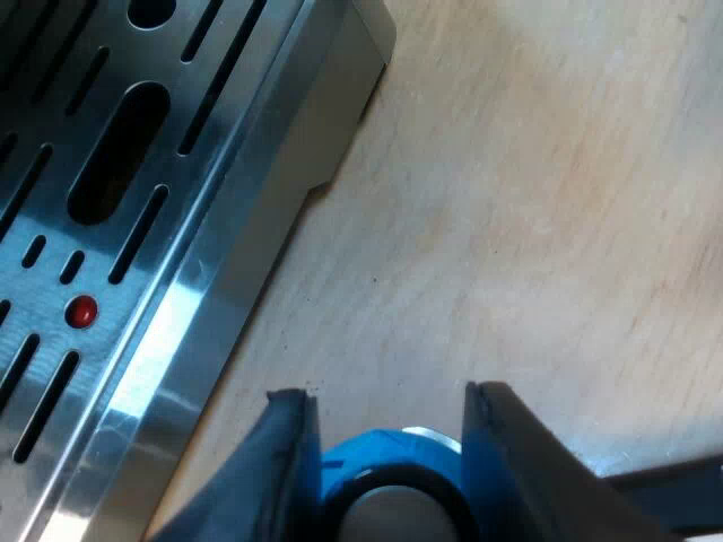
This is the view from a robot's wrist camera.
How far away does the spot at (456,121) sit from the point where this was shot?
Estimated at 11.3 inches.
Say the depth of the spot at (662,424).
It's about 9.5 inches away.
Give me the range from the camera to the spot at (334,265).
10.8 inches or so.
Quick one: depth of the tamper at pixel (384,447)?
Depth: 5.9 inches.
Guess how far the spot at (345,197) is from the lens.
Close to 11.2 inches.
Measure the tamper at pixel (384,447) to the spot at (9,419), straight line.
Somewhere around 5.2 inches.
How far is the spot at (456,121) from the spot at (662,424)?
My estimate is 5.6 inches.
Looking at this photo, is the spot at (9,419) or the spot at (461,297) farther from where the picture was taken?
The spot at (461,297) is the more distant one.
